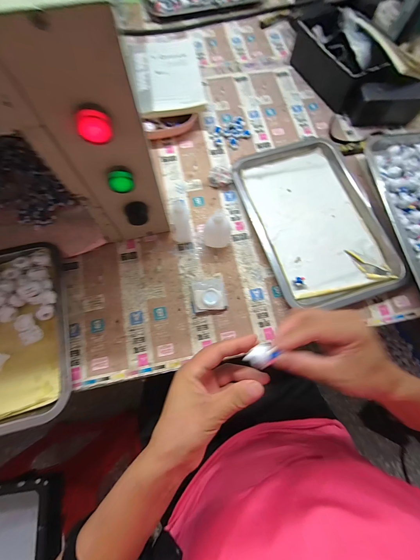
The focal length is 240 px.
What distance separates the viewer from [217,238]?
364mm

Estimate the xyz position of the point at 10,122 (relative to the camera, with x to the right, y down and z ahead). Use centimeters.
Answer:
(-16.1, -12.7, 19.1)

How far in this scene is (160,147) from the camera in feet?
1.527

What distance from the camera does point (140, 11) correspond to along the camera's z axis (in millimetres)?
595

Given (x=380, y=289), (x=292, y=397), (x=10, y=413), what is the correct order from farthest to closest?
(x=292, y=397), (x=380, y=289), (x=10, y=413)

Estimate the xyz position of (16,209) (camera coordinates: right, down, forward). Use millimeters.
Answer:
(-322, -117, 391)

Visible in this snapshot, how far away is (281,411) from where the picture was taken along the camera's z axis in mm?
435

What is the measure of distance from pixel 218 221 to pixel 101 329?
0.238m

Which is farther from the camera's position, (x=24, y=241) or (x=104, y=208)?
(x=24, y=241)

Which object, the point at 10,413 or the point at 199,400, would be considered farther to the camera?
the point at 10,413

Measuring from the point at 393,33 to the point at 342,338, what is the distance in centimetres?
75.7

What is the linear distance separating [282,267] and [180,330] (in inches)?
7.68

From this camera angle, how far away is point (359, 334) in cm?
21.7

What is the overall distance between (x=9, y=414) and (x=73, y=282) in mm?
190

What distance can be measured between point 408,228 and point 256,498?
0.436m

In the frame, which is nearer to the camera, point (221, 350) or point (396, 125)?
point (221, 350)

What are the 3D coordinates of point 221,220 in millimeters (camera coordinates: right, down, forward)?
(17, -87, 342)

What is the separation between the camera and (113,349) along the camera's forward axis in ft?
1.134

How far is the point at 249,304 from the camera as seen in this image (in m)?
0.370

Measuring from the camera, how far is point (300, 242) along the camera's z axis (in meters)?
0.404

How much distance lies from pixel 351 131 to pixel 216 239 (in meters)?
0.391

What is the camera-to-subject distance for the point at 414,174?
41.9 cm

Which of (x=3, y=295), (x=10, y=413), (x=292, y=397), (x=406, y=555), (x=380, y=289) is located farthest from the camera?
(x=292, y=397)
